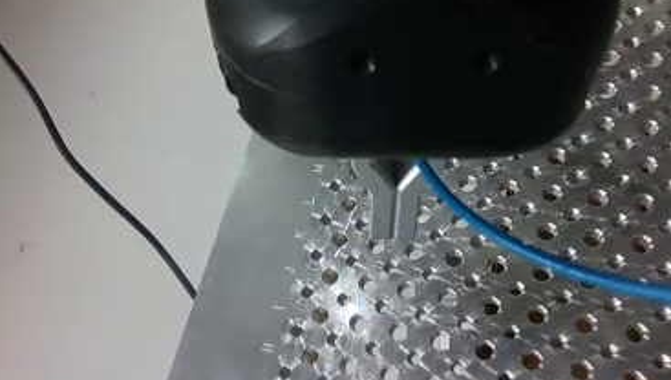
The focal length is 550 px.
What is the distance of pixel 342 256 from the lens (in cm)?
28.7

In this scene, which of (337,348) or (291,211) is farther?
(291,211)

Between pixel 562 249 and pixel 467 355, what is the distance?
0.07 metres

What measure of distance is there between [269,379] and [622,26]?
0.26 meters

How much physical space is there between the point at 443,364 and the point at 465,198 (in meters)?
0.08

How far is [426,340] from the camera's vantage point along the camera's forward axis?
10.13 inches

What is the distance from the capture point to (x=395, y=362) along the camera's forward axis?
258 mm

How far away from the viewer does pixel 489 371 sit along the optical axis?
0.799 feet

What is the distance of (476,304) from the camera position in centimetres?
25.6

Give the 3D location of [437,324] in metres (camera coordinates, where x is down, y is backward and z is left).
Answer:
(0.063, -0.259, -0.048)

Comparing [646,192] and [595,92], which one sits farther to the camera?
[595,92]

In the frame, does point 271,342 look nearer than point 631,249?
No

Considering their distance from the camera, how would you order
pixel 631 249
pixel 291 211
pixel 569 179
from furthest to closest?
pixel 291 211
pixel 569 179
pixel 631 249

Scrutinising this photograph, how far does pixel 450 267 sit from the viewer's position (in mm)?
267

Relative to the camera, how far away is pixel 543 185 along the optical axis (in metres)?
0.27

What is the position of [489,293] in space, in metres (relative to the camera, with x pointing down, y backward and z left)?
(0.048, -0.257, -0.072)

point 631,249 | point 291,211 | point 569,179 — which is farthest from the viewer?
point 291,211

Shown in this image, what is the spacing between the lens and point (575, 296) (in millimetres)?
245

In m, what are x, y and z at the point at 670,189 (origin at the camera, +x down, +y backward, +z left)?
(0.000, -0.252, -0.153)

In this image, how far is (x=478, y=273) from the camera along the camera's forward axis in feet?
0.86

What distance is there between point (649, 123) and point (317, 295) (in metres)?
0.18

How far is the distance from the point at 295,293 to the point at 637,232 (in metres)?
0.17

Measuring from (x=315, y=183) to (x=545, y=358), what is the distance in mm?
146
